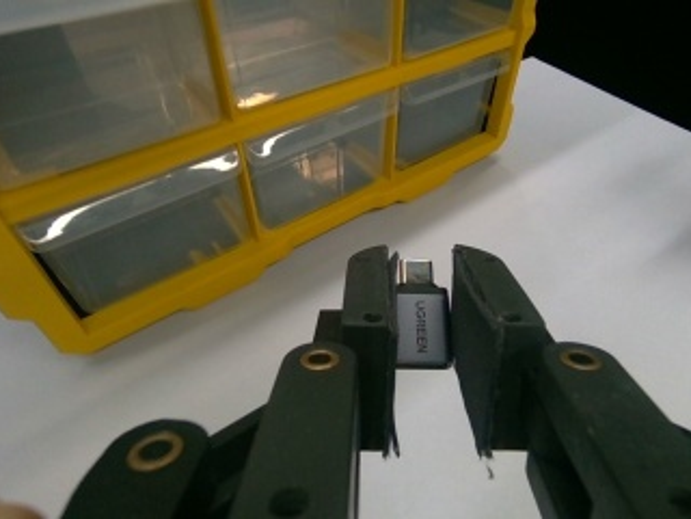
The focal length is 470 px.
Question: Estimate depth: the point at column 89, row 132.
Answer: 0.228 meters.

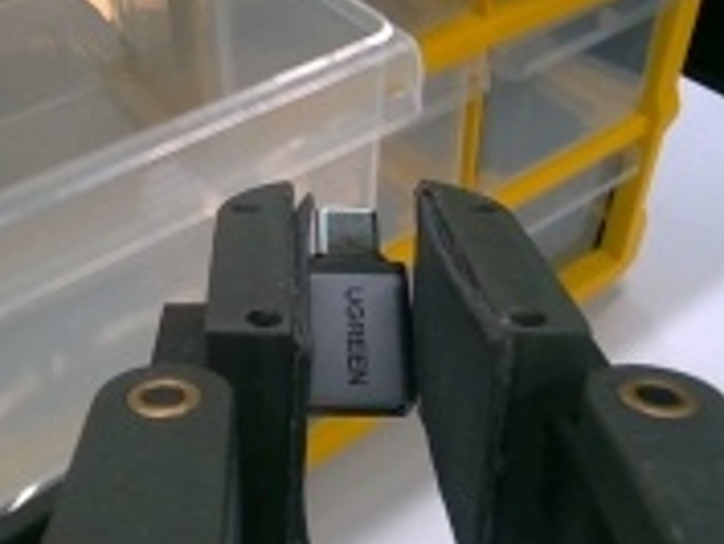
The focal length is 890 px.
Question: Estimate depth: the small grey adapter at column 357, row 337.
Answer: 0.102 meters.

